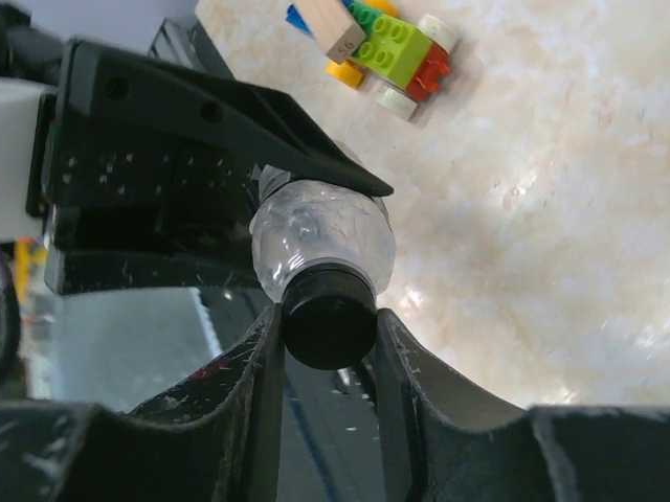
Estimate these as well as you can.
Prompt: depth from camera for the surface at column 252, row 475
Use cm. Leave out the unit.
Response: 6.9

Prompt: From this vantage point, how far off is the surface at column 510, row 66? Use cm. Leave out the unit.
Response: 26.1

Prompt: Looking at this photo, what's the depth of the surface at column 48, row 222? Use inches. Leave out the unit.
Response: 7.0

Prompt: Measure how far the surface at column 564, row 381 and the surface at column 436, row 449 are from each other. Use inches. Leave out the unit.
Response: 7.9

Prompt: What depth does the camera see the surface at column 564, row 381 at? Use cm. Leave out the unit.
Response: 21.4

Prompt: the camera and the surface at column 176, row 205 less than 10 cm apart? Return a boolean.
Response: false

